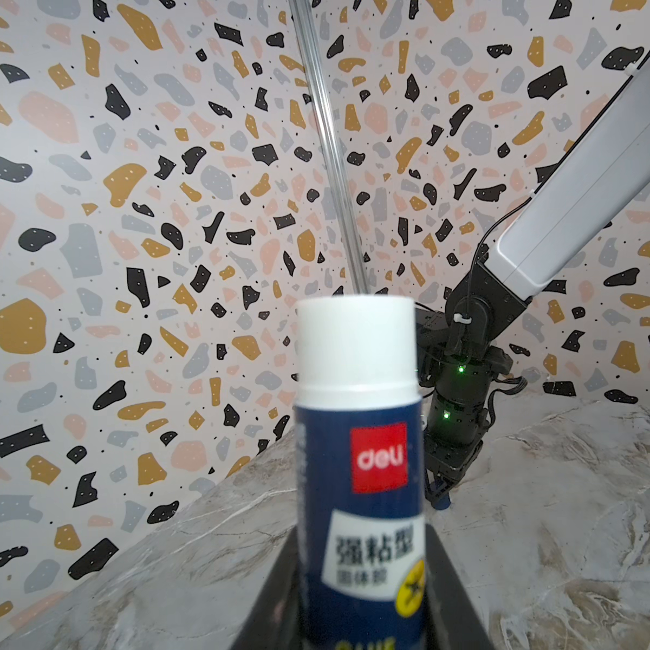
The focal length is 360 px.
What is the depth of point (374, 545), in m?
0.062
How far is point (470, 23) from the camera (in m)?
0.619
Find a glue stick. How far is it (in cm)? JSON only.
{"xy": [359, 450], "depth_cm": 6.2}
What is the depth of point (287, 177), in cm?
76.7
